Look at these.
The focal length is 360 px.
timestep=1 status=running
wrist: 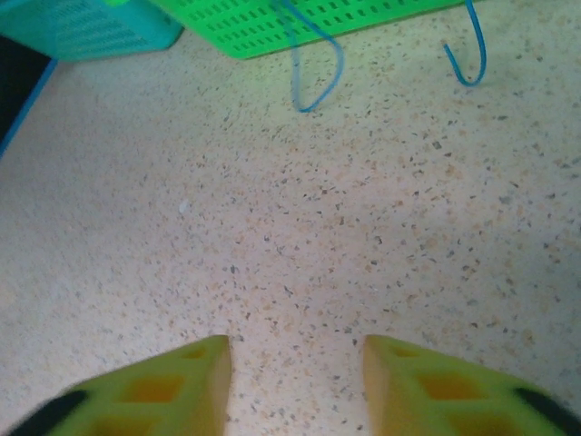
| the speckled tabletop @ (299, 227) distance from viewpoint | 19 cm. |
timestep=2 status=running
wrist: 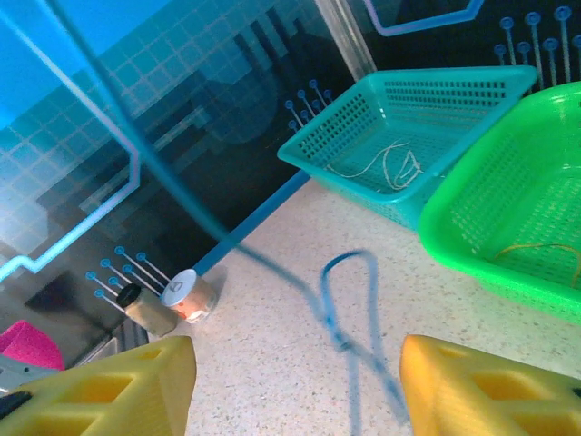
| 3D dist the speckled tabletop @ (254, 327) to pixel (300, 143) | 35 cm. |
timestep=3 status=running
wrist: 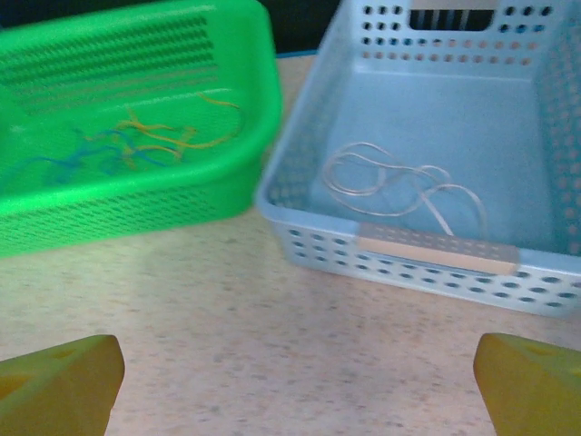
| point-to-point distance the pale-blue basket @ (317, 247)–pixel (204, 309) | 10 cm. |
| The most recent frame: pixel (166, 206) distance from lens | 27 cm. |
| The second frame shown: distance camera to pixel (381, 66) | 78 cm. |
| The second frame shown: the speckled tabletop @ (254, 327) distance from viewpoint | 53 cm. |
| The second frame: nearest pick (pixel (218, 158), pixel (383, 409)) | Pixel (383, 409). |
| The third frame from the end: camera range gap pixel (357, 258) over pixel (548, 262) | 4 cm. |
